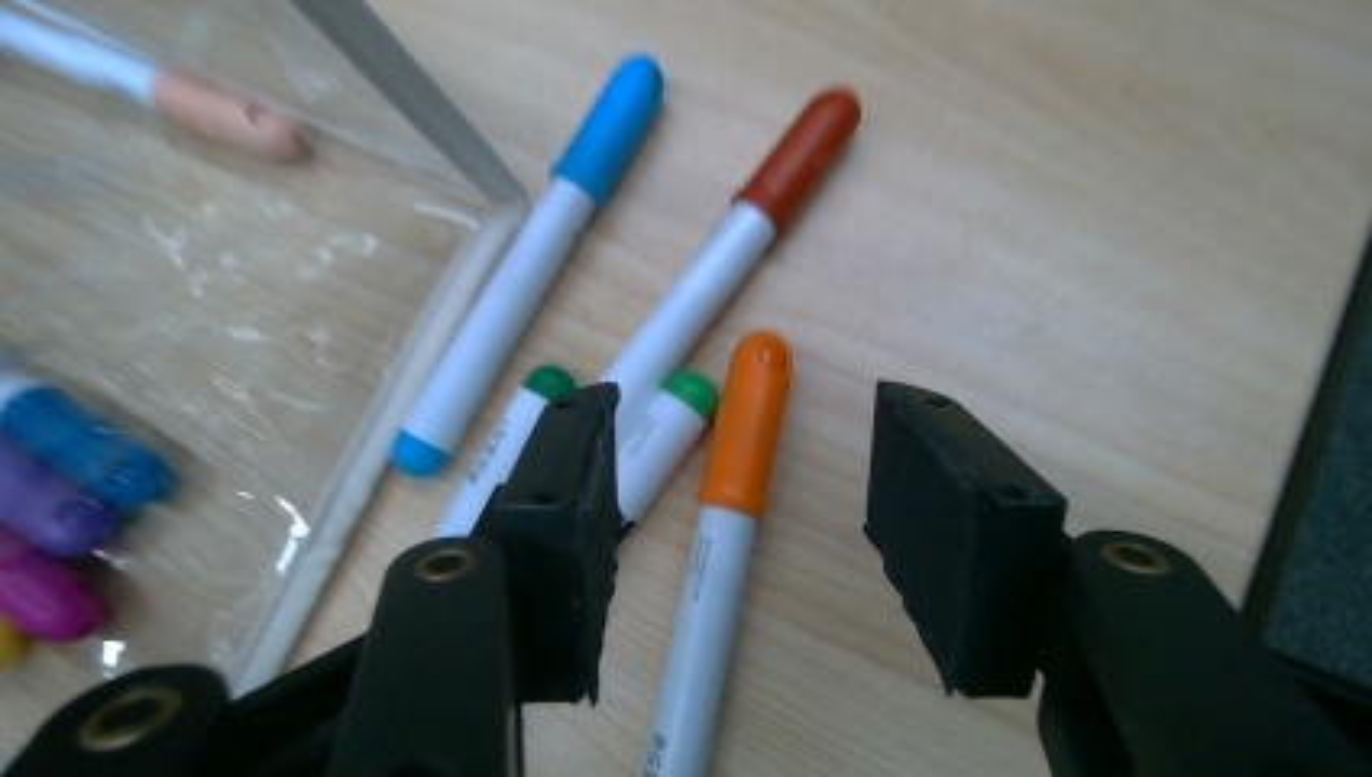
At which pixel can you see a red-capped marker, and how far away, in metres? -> <729, 244>, 0.190 meters
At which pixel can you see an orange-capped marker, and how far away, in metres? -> <736, 471>, 0.174 meters
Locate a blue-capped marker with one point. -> <535, 267>
